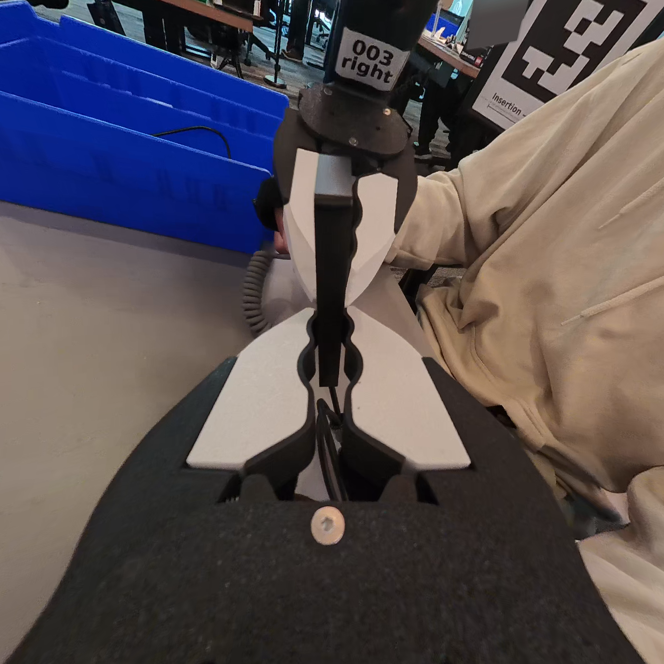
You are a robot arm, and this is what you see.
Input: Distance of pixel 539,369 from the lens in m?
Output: ~0.376 m
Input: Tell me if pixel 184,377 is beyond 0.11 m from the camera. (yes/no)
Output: yes
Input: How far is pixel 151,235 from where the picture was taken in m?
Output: ~0.291 m
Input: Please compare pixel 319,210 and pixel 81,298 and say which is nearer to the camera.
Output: pixel 319,210
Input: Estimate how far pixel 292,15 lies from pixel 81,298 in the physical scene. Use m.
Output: ~4.880 m
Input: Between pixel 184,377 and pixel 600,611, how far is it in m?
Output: ~0.233 m
